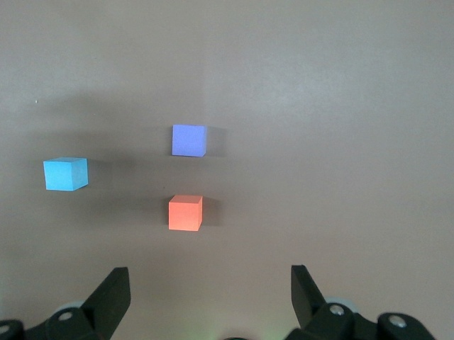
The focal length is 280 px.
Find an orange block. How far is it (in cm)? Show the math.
Pixel: (185, 207)
Opposite edges: (184, 230), (186, 195)
Span in the image = √((186 - 184)² + (230 - 195)²) = 35 px
True span ≈ 7.4 cm
Depth = focal length × true span / span in the image = 280 × 7.4 / 35 = 59.2 cm
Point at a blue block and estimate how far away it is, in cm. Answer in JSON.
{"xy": [65, 173], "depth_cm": 55.8}
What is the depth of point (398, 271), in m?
0.63
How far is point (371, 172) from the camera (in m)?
0.59
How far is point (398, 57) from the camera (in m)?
0.54
